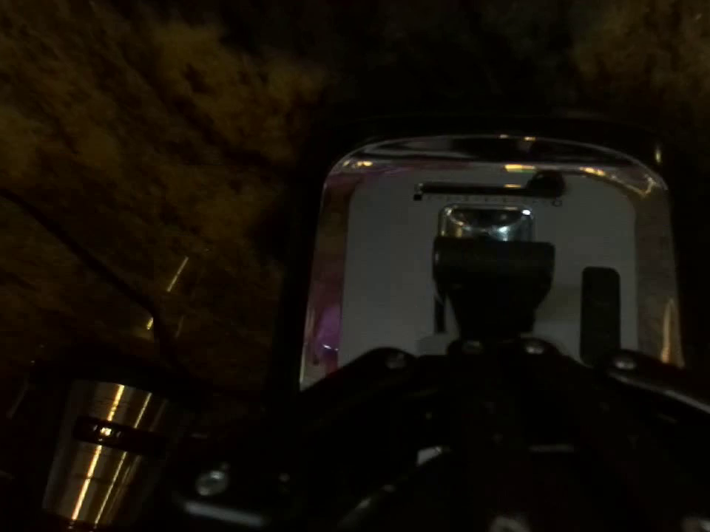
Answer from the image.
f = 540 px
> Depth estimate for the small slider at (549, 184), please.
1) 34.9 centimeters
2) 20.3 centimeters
2)
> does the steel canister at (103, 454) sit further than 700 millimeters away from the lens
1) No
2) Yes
1)
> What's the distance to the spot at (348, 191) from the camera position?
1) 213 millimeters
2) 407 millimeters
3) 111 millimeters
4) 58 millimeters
1)
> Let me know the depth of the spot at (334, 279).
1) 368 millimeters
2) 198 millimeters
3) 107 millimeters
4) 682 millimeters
2)
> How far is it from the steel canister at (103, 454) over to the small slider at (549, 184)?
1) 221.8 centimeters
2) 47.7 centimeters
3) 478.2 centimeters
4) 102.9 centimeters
2)
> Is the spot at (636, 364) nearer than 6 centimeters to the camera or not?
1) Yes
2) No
2)
